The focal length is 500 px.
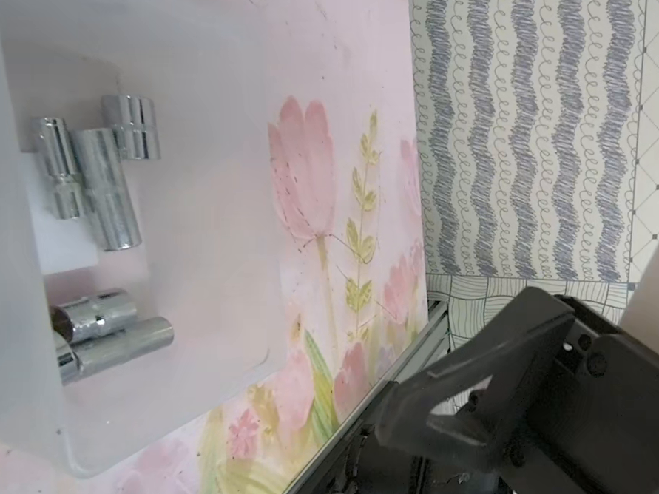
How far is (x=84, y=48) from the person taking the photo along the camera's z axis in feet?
0.87

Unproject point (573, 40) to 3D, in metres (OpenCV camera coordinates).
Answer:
(0.290, -0.233, 0.567)

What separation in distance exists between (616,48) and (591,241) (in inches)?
8.60

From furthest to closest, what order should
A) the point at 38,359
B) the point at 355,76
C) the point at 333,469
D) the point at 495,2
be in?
the point at 495,2 → the point at 355,76 → the point at 333,469 → the point at 38,359

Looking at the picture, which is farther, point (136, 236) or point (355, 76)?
point (355, 76)

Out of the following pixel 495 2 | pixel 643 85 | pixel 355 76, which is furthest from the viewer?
pixel 495 2

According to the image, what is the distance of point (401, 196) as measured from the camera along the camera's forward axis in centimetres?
57.3

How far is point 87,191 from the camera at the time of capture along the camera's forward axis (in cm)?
25.2

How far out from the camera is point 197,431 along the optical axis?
12.41 inches

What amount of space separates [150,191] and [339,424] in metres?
0.26

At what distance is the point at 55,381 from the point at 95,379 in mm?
103

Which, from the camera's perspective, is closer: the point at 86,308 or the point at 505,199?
the point at 86,308

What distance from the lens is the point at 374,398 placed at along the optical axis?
0.51m

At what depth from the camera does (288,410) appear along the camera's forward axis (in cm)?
39.0

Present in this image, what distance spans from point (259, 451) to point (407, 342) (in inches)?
10.74

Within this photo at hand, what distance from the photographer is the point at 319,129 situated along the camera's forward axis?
1.411 feet

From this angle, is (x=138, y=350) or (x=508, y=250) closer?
(x=138, y=350)

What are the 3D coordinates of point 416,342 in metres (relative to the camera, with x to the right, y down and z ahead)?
(0.112, 0.115, 0.624)

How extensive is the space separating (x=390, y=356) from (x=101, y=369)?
1.145 ft

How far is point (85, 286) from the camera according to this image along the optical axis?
260mm

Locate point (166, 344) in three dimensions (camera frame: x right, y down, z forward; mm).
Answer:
(-76, 47, 276)

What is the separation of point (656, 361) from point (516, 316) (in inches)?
1.96

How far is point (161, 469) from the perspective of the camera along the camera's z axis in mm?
293
